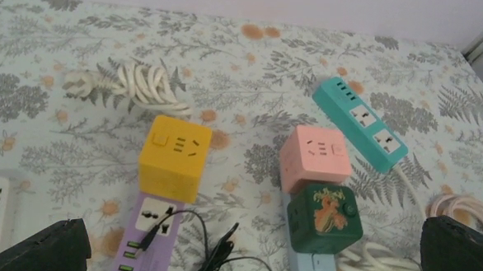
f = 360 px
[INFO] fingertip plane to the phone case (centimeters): Not visible.
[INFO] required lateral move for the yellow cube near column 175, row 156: left
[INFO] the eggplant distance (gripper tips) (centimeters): No eggplant in view.
